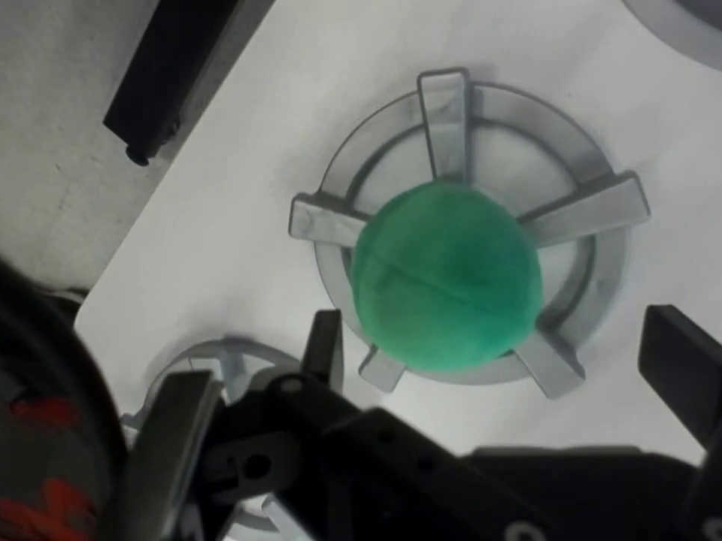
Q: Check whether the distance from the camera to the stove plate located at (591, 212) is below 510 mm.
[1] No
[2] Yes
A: 2
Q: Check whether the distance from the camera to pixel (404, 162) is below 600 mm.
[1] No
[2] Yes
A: 2
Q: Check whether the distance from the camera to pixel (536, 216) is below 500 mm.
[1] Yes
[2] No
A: 1
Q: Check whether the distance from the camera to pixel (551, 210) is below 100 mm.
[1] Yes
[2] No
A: 2
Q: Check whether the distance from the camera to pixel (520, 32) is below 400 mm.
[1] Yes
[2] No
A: 1
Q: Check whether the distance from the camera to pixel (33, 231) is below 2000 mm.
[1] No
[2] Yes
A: 2
